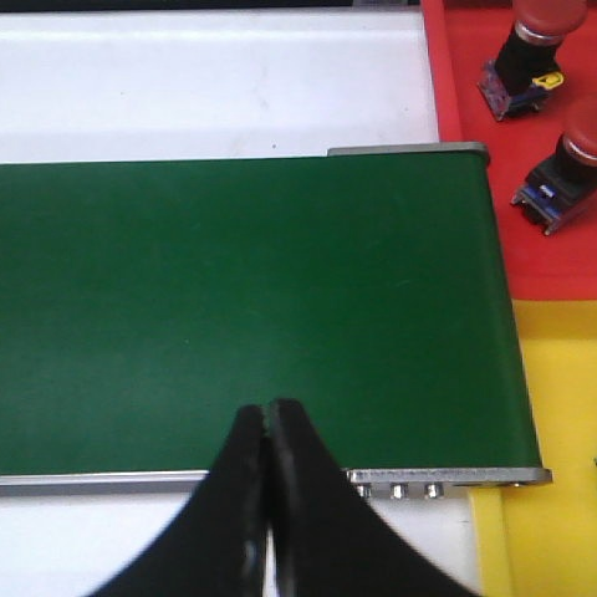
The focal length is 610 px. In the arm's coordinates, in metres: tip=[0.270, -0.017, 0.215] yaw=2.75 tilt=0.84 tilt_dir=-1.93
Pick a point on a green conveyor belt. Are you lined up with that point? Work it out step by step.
Green conveyor belt: at (184, 310)
Going straight down, the gripper lands at: (296, 528)
Gap right in the image ≈ -0.046 m
Gap up in the image ≈ 0.091 m
Image right, in the arm's axes = (cos(yaw), sin(yaw)) = (cos(2.75), sin(2.75)) = (-0.924, 0.382)
Image up, in the arm's axes = (-sin(yaw), cos(yaw)) = (-0.382, -0.924)
Move = gap right * image right + gap up * image up = -0.046 * (-0.924, 0.382) + 0.091 * (-0.382, -0.924) = (0.008, -0.102) m
Target = tip + move = (0.270, -0.017) + (0.008, -0.102) = (0.278, -0.119) m
Length of the move = sqrt(0.008^2 + (-0.102)^2) = 0.102 m
Lined up (within 0.02 m)? 0.102 >= 0.02, so no
